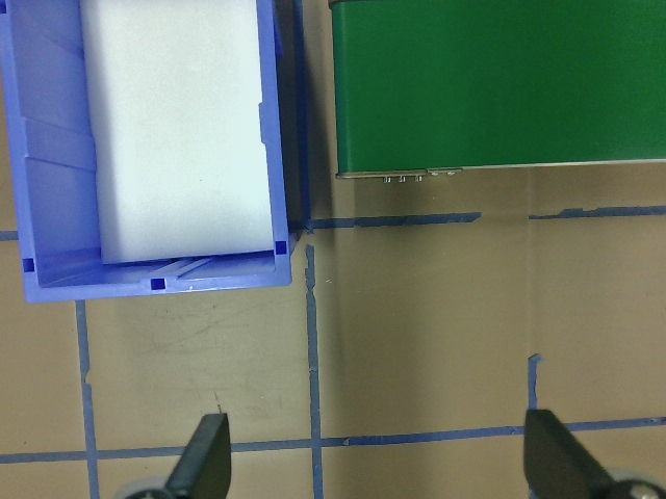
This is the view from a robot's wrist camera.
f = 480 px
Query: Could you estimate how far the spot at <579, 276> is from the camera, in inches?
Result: That's 20.5 in.
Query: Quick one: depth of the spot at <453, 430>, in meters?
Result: Approximately 0.533 m.
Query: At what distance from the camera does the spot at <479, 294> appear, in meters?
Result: Depth: 0.520 m.
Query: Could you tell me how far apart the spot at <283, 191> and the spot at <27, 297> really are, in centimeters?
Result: It's about 21.2 cm.
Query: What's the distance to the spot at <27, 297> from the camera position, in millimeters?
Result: 368 mm, roughly.
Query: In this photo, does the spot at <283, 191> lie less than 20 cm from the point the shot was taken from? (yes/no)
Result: no
